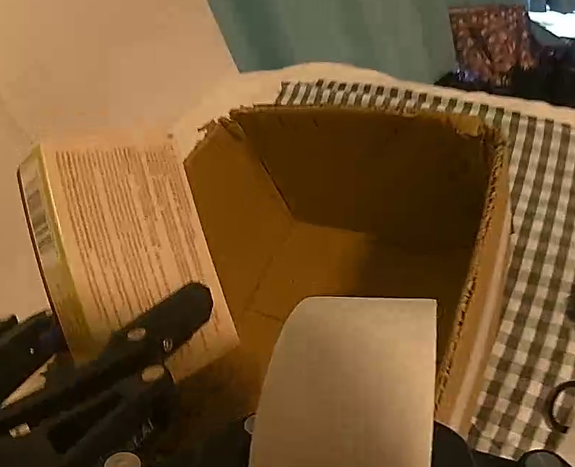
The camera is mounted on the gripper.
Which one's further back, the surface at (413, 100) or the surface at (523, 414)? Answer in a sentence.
The surface at (413, 100) is further.
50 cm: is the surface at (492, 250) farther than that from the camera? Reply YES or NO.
NO
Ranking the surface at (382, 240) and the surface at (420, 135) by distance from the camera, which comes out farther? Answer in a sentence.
The surface at (382, 240) sits farther back.
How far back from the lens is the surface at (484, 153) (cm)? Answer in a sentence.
The surface at (484, 153) sits about 24.2 cm away.
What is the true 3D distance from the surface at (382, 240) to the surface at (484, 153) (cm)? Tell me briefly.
Looks like 15.6 cm.
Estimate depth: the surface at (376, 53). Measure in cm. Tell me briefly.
Around 97.9 cm.
